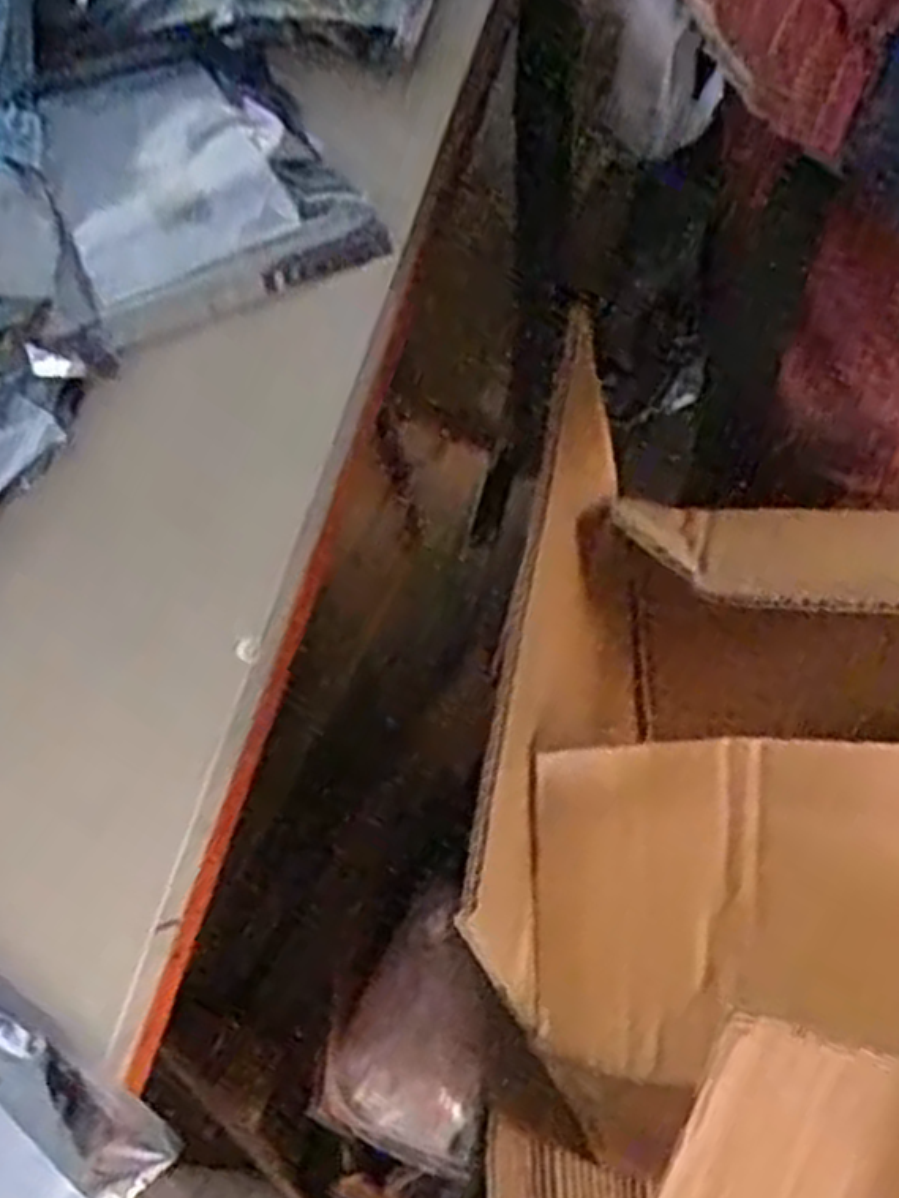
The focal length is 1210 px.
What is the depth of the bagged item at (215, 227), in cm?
49.2
